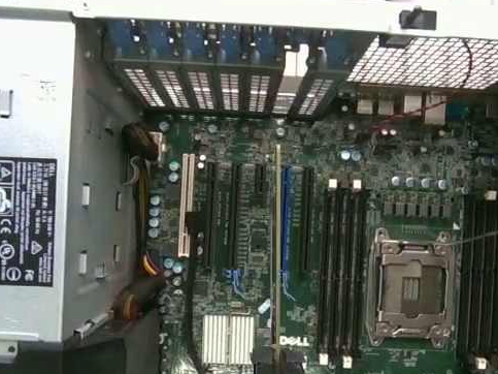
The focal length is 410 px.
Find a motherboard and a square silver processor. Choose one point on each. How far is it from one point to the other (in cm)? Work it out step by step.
Motherboard: at (349, 248), depth ≈ 35.1 cm
Square silver processor: at (410, 272), depth ≈ 35.2 cm
Offset across the image ≈ 5.8 cm
Depth offset = 35.2 − 35.1 = 0.1 cm
Total distance = √(offset across the image² + depth offset²) = √(5.8² + 0.1²) = 5.8 cm
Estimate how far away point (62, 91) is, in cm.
20.3
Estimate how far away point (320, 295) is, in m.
0.350
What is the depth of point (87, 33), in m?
0.217
